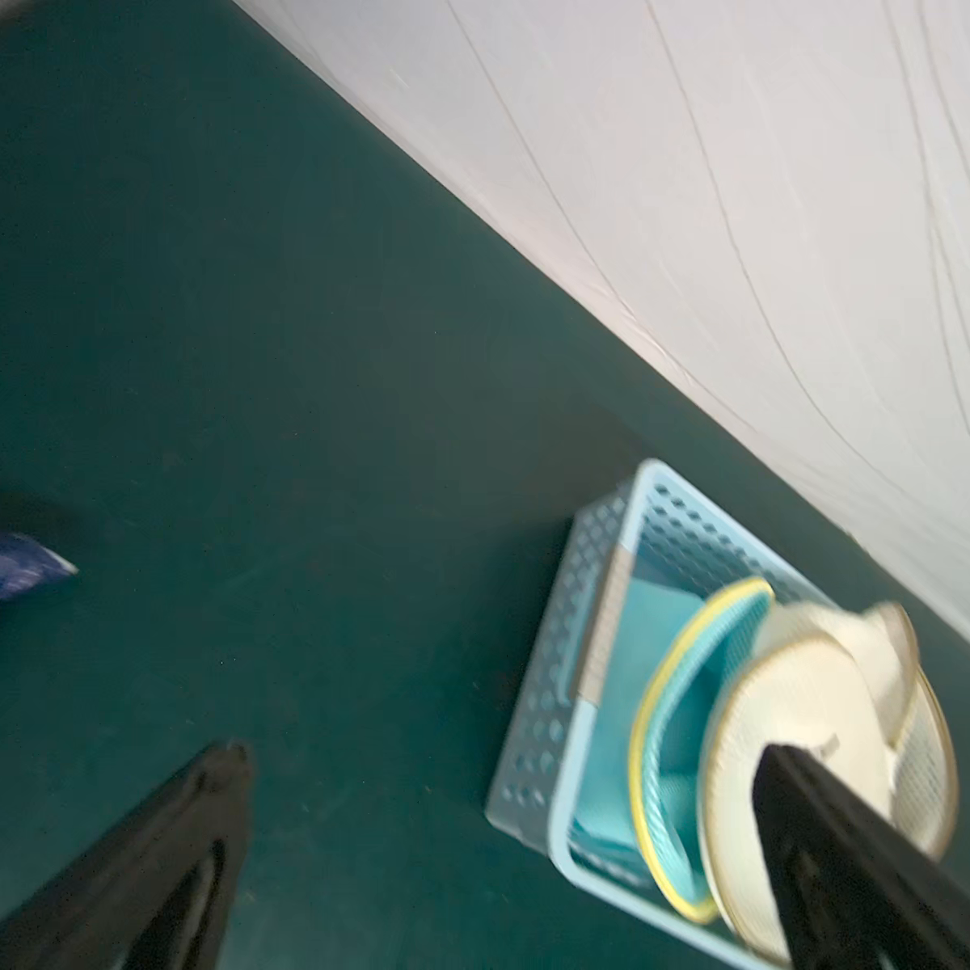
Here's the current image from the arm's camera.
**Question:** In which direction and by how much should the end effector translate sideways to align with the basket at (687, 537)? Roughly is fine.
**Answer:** For the basket at (687, 537): 12 cm right.

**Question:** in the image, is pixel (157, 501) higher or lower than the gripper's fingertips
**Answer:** Pixel (157, 501) is higher in the image.

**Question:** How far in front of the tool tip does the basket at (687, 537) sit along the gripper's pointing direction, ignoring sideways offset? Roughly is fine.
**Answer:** Approx. 25 cm.

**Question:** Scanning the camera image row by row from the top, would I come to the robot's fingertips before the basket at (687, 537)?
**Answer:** No.

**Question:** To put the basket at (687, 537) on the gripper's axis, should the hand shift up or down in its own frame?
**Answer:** It's down.

